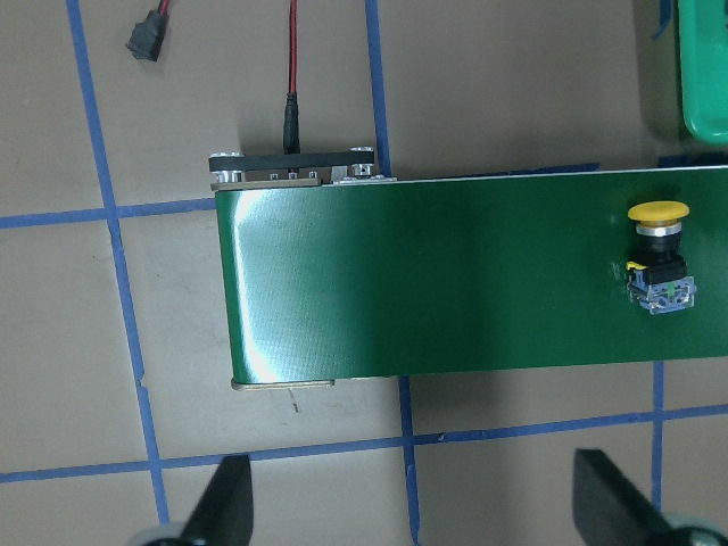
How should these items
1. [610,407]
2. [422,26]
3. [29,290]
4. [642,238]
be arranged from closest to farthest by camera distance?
[642,238] < [422,26] < [29,290] < [610,407]

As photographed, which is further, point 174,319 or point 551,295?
point 174,319

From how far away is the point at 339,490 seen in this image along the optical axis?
20.12 inches

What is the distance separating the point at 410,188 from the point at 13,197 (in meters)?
0.341

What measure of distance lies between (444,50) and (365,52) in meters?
0.066

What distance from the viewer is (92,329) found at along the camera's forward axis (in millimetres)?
475

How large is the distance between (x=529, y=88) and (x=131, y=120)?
1.107 ft

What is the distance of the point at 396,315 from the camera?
406mm

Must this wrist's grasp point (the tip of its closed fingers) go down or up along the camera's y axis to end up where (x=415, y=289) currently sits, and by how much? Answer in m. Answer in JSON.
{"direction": "up", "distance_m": 0.046}

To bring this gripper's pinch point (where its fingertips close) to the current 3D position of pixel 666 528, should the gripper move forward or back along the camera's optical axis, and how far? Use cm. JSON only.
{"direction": "back", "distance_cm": 5.0}

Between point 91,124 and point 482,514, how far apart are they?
1.664 ft

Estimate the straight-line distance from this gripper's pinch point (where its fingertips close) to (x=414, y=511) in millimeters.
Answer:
398

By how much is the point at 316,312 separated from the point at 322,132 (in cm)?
15.7

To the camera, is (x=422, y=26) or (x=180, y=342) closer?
(x=422, y=26)

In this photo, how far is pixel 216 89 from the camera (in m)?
0.441

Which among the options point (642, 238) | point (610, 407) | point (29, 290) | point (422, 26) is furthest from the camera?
point (610, 407)

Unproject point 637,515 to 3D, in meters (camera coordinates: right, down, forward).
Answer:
(0.057, 0.051, 0.111)

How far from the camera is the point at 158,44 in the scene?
0.429 meters

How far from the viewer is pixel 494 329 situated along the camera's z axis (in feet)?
1.344

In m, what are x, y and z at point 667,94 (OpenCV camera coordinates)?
(0.258, -0.155, 0.452)

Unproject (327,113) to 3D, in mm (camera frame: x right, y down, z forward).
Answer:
(-34, -137, 447)

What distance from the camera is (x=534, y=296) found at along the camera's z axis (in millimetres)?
407

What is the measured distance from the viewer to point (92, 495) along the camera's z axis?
504mm

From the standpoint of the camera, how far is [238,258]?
395 mm

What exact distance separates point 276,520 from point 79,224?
0.331m

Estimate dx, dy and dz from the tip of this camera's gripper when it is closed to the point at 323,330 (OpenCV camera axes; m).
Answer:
(-0.046, -0.015, 0.246)

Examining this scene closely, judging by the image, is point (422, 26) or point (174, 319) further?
point (174, 319)
